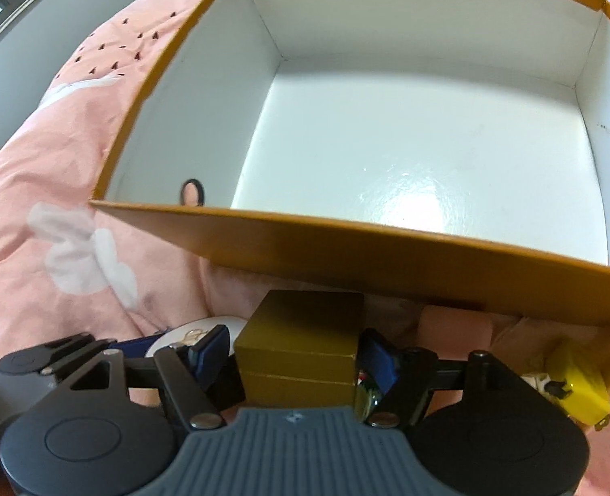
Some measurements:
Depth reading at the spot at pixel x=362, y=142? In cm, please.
21.4
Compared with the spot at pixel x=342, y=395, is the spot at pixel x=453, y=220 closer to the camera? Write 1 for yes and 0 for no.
0
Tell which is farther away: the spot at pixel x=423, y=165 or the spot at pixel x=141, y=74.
spot at pixel x=141, y=74
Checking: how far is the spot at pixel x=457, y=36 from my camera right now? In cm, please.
18.5
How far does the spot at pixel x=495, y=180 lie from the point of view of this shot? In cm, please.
17.9
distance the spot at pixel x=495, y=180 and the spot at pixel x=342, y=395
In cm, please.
17.2
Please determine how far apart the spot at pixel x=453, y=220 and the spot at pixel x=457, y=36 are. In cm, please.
16.3
